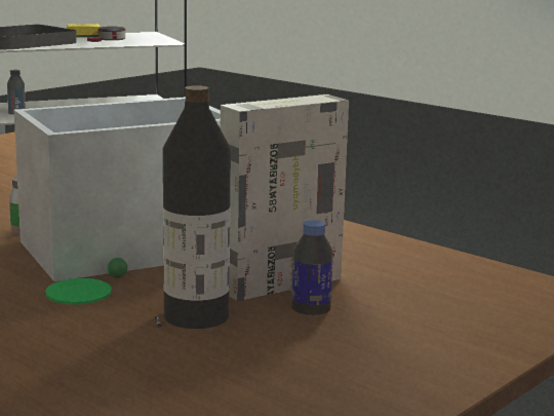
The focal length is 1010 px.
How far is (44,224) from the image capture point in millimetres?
1480

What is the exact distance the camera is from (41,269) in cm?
151.4

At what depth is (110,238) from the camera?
1492 mm

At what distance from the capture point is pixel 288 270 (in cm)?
144.9

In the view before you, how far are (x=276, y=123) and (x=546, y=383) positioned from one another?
1.698m

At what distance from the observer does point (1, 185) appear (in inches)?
77.23

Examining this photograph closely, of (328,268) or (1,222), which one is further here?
(1,222)

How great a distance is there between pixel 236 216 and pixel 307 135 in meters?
0.152

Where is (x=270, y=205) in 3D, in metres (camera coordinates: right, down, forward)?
(-0.009, -0.003, 1.402)

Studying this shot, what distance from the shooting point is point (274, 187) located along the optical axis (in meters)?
1.398

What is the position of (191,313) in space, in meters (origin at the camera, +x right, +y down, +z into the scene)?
(-0.112, 0.138, 1.312)

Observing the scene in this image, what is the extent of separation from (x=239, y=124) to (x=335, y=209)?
21.8cm

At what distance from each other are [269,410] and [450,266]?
1.831ft

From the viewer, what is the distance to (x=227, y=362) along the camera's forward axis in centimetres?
122.5

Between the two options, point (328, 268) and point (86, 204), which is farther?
point (86, 204)

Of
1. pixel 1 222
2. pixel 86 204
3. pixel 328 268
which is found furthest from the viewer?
pixel 1 222

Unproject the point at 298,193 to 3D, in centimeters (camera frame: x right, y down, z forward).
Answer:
(3.0, -2.0, 142.3)

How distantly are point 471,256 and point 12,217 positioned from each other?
0.755 m

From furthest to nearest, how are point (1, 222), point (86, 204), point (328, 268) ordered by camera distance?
point (1, 222) → point (86, 204) → point (328, 268)

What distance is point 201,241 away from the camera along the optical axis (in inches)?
50.57

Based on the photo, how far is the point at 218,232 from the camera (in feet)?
4.240

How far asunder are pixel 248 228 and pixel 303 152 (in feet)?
0.431
